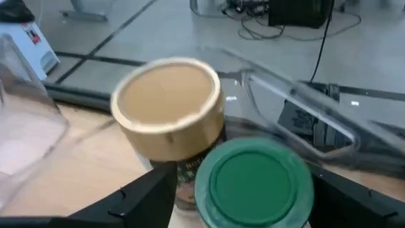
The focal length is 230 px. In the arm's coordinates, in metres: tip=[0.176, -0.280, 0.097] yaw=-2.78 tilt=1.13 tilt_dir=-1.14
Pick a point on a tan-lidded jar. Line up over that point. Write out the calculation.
Tan-lidded jar: at (170, 100)
Going straight down, the gripper lands at: (234, 168)
Error right in the picture ≈ -0.029 m
Error up in the picture ≈ 0.028 m
Picture right, in the arm's axes = (cos(yaw), sin(yaw)) = (cos(-2.78), sin(-2.78)) = (-0.935, -0.354)
Picture up, in the arm's axes = (-sin(yaw), cos(yaw)) = (0.354, -0.935)
Move = error right · picture right + error up · picture up = -0.029 · (-0.935, -0.354) + 0.028 · (0.354, -0.935) = (0.037, -0.016) m
Target = tip + move = (0.176, -0.280) + (0.037, -0.016) = (0.213, -0.296) m
Length of the move = √(0.037² + (-0.016)²) = 0.040 m
Already lined up (within 0.02 m)? 0.040 ≥ 0.02, so no
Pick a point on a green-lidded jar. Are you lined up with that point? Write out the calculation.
Green-lidded jar: at (253, 193)
Going straight down, the gripper lands at: (234, 168)
Error right in the picture ≈ 0.006 m
Error up in the picture ≈ -0.023 m
Picture right, in the arm's axes = (cos(yaw), sin(yaw)) = (cos(-2.78), sin(-2.78)) = (-0.935, -0.354)
Picture up, in the arm's axes = (-sin(yaw), cos(yaw)) = (0.354, -0.935)
Move = error right · picture right + error up · picture up = 0.006 · (-0.935, -0.354) + (-0.023) · (0.354, -0.935) = (-0.014, 0.019) m
Target = tip + move = (0.176, -0.280) + (-0.014, 0.019) = (0.162, -0.261) m
Length of the move = √((-0.014)² + 0.019²) = 0.024 m
Lined up (within 0.02 m)? 0.024 ≥ 0.02, so no
